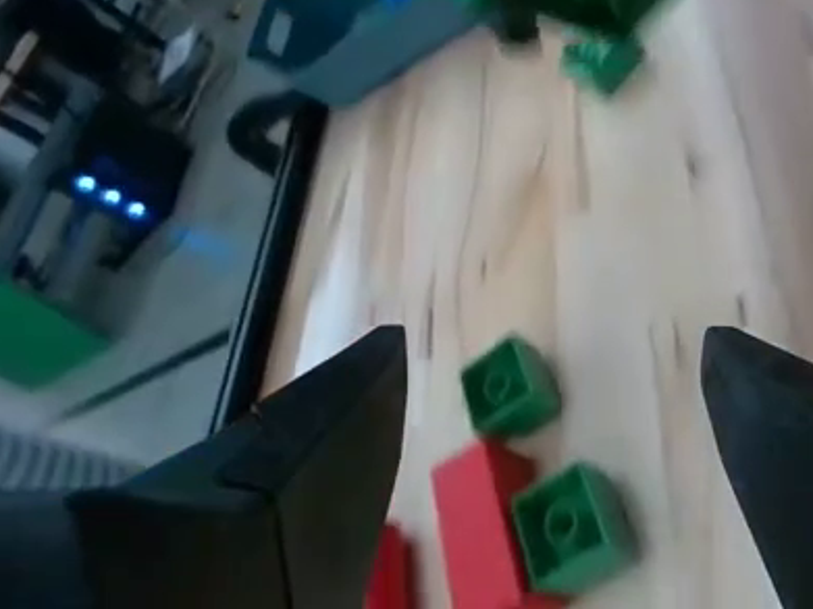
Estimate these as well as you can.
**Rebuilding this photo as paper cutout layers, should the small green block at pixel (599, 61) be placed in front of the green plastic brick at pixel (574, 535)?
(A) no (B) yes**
(A)

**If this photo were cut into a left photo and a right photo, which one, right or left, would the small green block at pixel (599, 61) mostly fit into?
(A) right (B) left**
(A)

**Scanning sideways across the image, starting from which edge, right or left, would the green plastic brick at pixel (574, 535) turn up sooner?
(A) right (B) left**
(A)

